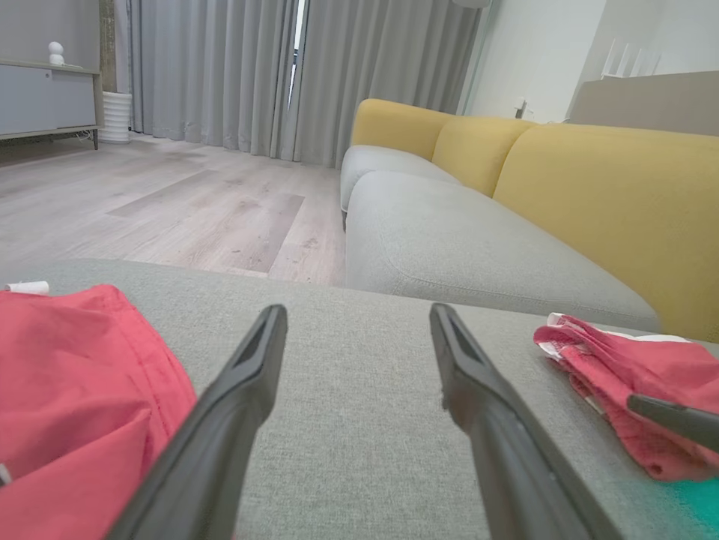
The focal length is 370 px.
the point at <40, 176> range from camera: 172.9 cm.
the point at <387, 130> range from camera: 264.3 cm.
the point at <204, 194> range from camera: 195.4 cm.
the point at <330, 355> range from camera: 28.5 cm.
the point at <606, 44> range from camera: 159.6 cm.
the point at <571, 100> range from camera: 169.8 cm.
